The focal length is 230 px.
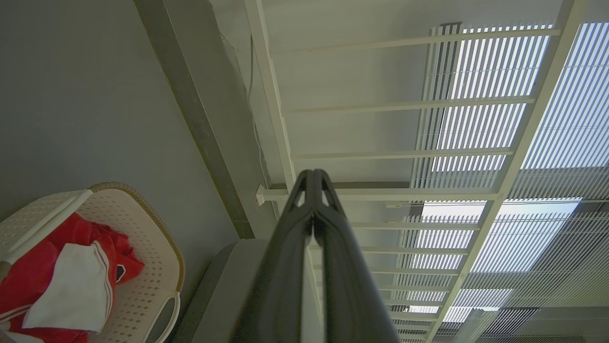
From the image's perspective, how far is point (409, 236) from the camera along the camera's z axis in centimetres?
116.4

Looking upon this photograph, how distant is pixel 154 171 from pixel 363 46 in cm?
75.5

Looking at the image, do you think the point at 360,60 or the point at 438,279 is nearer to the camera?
the point at 360,60

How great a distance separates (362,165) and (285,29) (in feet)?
2.123

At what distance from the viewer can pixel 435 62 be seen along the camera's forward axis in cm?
78.1

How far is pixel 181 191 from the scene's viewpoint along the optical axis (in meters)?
0.663

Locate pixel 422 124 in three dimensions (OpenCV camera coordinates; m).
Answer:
(0.456, -0.151, 0.875)

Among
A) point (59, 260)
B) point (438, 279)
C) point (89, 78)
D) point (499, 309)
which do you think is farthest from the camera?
point (499, 309)

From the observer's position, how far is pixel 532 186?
103.9 cm

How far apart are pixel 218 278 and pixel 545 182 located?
1444mm

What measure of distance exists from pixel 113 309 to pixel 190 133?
18.56 inches

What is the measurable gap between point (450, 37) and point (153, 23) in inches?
34.38

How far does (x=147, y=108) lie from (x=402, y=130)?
0.937 m

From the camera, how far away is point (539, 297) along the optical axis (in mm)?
1450

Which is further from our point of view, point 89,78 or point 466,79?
point 466,79

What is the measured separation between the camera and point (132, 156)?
51.1 cm

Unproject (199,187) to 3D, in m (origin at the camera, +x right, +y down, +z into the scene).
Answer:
(-0.334, 0.077, 0.740)

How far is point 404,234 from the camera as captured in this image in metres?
1.162

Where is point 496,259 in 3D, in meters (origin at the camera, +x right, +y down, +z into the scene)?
(1.126, 0.561, 1.297)

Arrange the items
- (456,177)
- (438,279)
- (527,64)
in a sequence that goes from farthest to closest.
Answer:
(438,279)
(456,177)
(527,64)

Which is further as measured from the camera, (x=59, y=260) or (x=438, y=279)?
(x=438, y=279)

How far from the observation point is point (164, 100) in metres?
0.610

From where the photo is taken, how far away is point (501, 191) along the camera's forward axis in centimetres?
85.2
